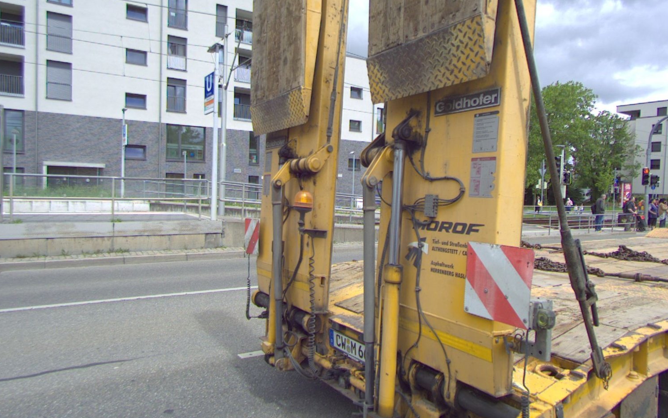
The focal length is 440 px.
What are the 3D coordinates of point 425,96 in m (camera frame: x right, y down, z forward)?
(0.42, -0.50, 2.04)

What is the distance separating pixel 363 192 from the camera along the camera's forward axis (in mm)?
2208

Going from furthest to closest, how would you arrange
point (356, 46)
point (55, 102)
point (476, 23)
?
1. point (55, 102)
2. point (356, 46)
3. point (476, 23)

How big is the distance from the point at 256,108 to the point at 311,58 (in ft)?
1.89

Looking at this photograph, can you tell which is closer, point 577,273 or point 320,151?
point 320,151

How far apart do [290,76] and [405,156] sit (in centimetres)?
110

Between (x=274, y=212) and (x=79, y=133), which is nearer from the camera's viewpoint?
(x=274, y=212)

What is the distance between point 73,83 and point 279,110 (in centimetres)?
2967

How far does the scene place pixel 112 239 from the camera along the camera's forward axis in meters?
8.94

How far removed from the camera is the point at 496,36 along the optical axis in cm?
176

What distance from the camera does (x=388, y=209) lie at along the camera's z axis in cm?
219

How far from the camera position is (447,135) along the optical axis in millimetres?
1925

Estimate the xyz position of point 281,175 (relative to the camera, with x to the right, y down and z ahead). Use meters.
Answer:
(-0.38, -0.24, 3.14)

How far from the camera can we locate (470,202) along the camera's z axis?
69.5 inches

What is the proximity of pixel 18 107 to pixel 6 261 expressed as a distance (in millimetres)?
23403

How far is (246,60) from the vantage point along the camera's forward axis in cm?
332

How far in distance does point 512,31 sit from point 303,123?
1527 mm

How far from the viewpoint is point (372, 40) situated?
2118 millimetres

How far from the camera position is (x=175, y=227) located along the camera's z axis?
9661 millimetres

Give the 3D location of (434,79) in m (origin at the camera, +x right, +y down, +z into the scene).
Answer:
(0.46, -0.57, 2.03)

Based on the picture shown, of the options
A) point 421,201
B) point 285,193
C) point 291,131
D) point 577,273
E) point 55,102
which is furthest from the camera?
point 55,102

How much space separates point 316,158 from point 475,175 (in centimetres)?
141

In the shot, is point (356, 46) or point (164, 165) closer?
point (356, 46)
